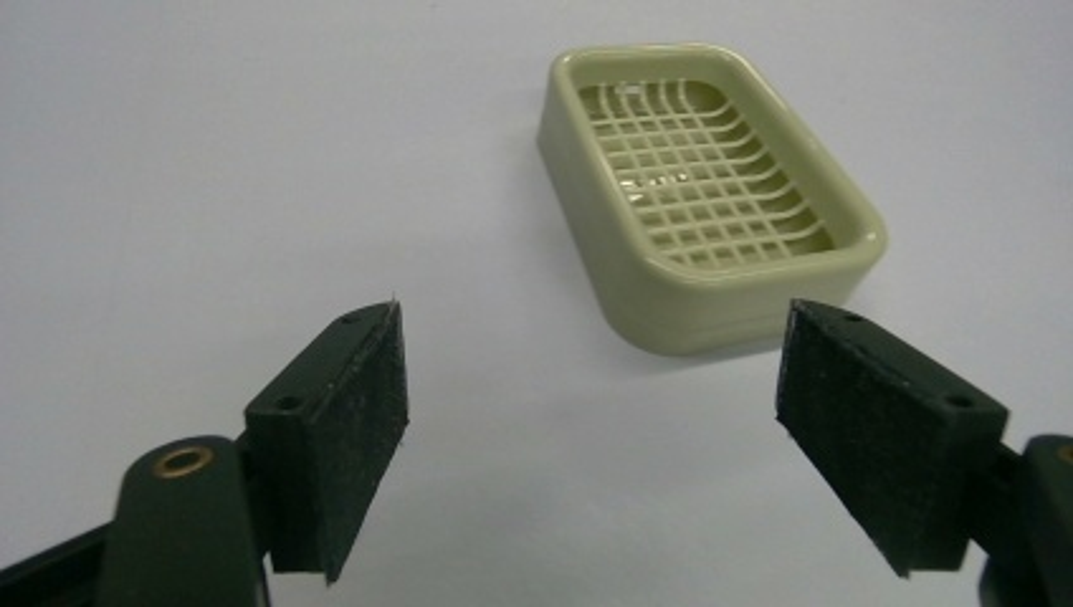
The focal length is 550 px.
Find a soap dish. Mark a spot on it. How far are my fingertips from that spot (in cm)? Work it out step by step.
Where the fingertips would meet: pixel (583, 340), depth ≈ 11.4 cm
Soap dish: pixel (707, 190), depth ≈ 19.5 cm
Ahead = object depth − fingertip depth = 19.5 − 11.4 = 8.1 cm
Right of the fingertips ≈ 5.1 cm
Down from the fingertips ≈ -4.8 cm
Straight-line distance = √(ahead² + right² + down²) = √(8.1² + 5.1² + (-4.8)²) = 10.7 cm
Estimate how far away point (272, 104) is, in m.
0.226
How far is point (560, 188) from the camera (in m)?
0.203
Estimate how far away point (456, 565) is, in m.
0.129
